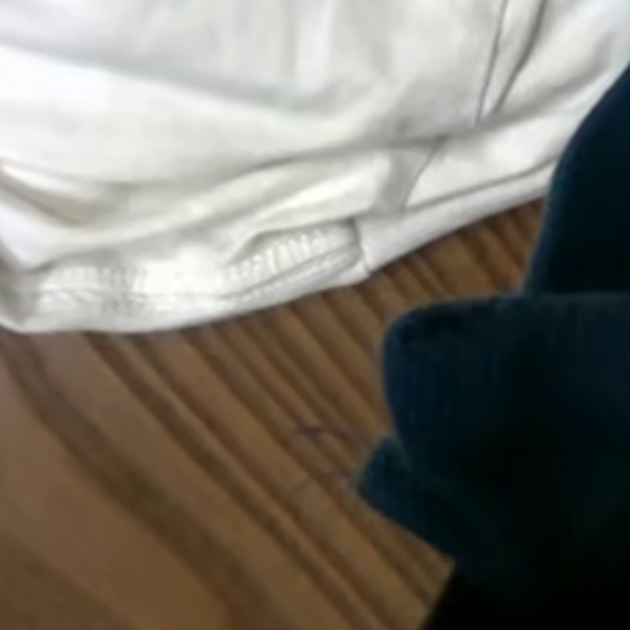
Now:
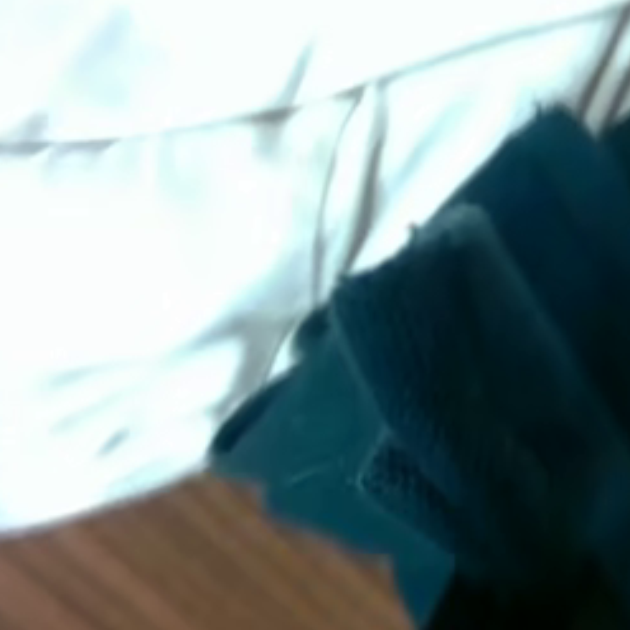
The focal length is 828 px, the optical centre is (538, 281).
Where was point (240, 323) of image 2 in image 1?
[403, 125]
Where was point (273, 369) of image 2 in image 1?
[415, 192]
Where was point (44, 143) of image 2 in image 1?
out of view
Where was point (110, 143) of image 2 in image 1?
out of view
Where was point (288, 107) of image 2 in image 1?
out of view
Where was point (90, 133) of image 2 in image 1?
out of view
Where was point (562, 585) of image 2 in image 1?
on the gripper
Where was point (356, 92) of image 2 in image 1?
out of view
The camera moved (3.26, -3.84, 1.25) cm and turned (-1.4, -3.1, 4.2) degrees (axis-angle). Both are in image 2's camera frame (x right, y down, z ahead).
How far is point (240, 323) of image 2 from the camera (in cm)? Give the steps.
Same point in image 1: (403, 125)
Lens distortion: small
With the camera's turn undone = (403, 125) rotated by (1.4, 3.1, -4.2) degrees = (436, 114)
Shift in y = 114 - 323 = -209 px
Pixels from centre = 114 - 281 = -167 px
Depth = (focal length * move down - pixels from centre * move ahead) / shift = (828 * (-3.84) - (-167) * 1.25) / (-209) = (-3179.52 - (-208.75)) / (-209) = -2970.77 / (-209) = 14.2 cm
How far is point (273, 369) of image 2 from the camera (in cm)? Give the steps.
Same point in image 1: (415, 192)
Lens distortion: small
With the camera's turn undone = (415, 192) rotated by (1.4, 3.1, -4.2) degrees = (453, 180)
Shift in y = 180 - 369 = -189 px
Pixels from centre = 180 - 281 = -101 px
Depth = (focal length * move down - pixels from centre * move ahead) / shift = (828 * (-3.84) - (-101) * 1.25) / (-189) = (-3179.52 - (-126.25)) / (-189) = -3053.27 / (-189) = 16.2 cm
